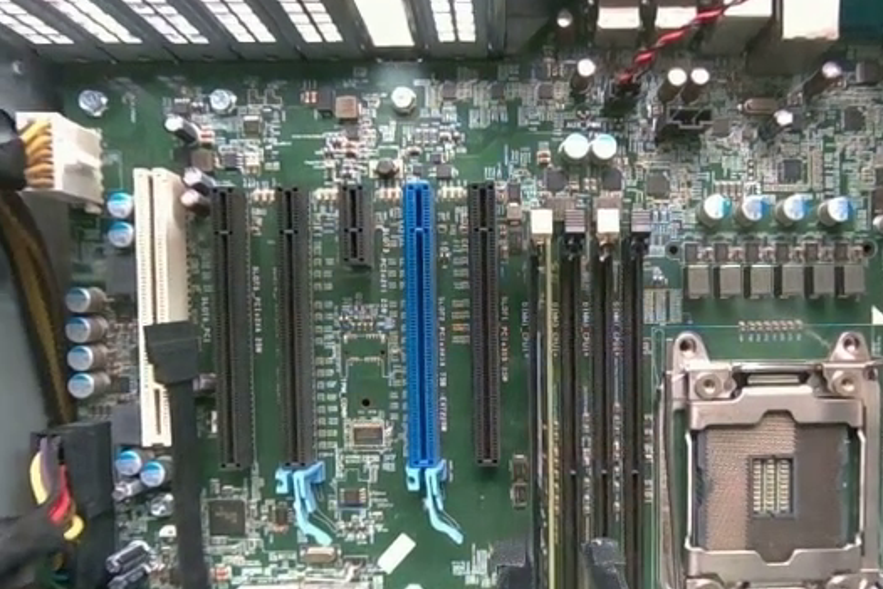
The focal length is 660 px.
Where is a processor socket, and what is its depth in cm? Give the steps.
Pixel: (779, 477)
Endpoints: (678, 481), (878, 477)
Size in the image = √((878 - 678)² + (481 - 477)²) = 200 px
True size ≈ 6.9 cm
Distance from the camera = focal length · true size / size in the image = 660 · 6.9 / 200 = 22.8 cm
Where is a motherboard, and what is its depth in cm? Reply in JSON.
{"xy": [521, 314], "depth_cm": 22.1}
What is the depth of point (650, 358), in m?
0.222
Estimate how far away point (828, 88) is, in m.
0.220
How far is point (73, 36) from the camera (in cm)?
19.5
